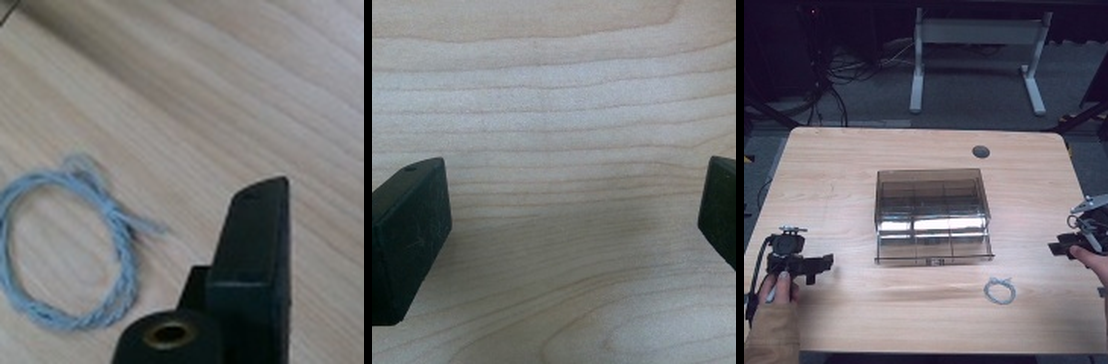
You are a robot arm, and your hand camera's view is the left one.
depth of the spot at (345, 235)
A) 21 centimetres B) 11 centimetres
A
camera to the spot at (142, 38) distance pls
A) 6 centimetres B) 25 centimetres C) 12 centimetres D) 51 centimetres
B
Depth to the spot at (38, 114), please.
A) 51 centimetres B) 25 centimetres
B
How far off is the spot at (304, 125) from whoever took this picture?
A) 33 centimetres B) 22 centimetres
B
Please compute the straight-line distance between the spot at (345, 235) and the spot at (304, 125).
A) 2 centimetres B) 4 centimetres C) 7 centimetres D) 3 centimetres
B
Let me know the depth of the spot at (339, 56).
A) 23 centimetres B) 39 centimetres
A
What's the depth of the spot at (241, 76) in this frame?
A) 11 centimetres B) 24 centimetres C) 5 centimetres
B
